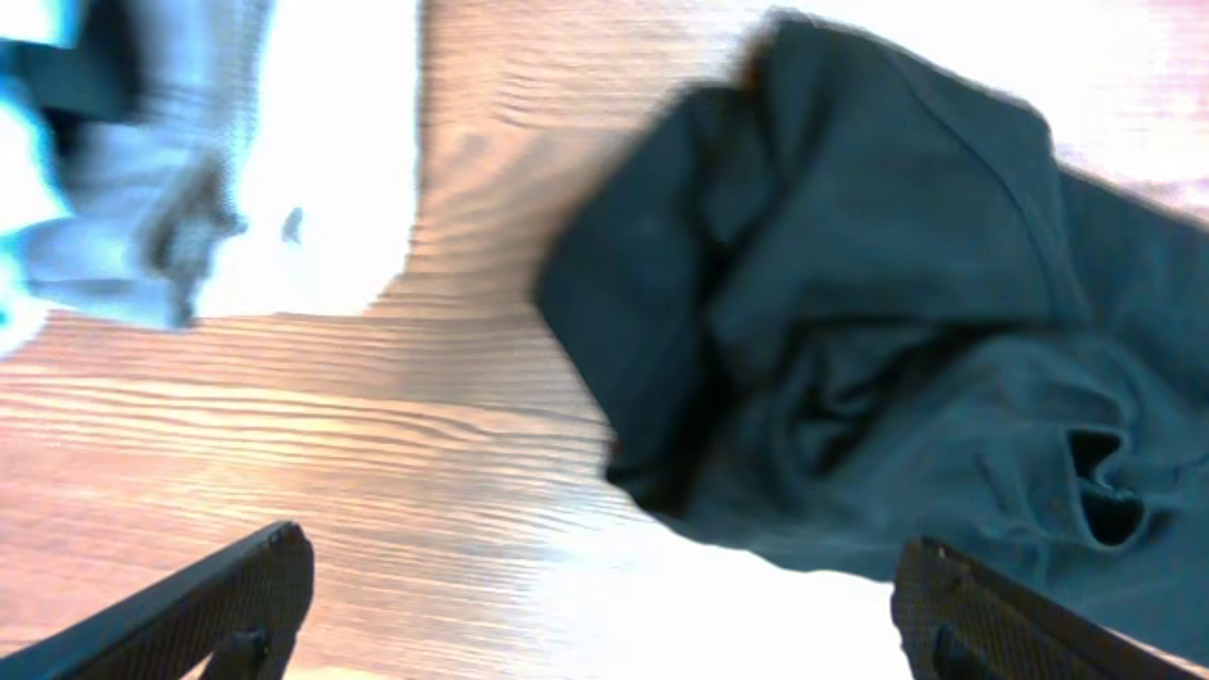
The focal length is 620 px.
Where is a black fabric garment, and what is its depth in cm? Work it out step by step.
Location: (879, 322)
Edge pixels: (851, 572), (963, 84)
Apparent span = sqrt((963 - 851)^2 + (572 - 84)^2) = 501 px
Physical span ≈ 20.6 cm
Depth = focal length * physical span / apparent span = 620 * 20.6 / 501 = 25.5 cm
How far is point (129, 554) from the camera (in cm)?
34.0
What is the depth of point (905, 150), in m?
0.226
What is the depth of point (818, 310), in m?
0.245
